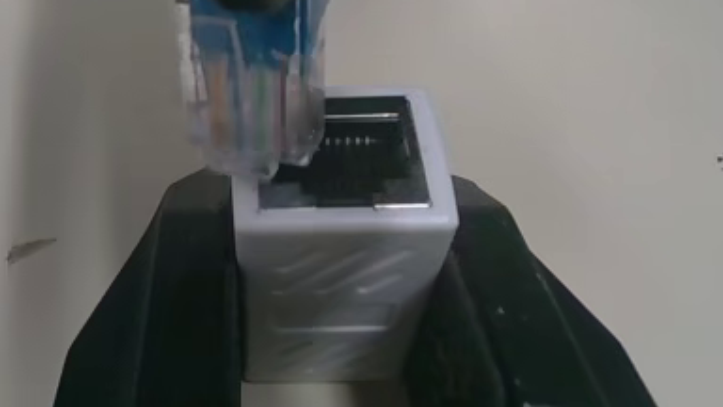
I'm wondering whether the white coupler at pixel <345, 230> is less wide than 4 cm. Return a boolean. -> True
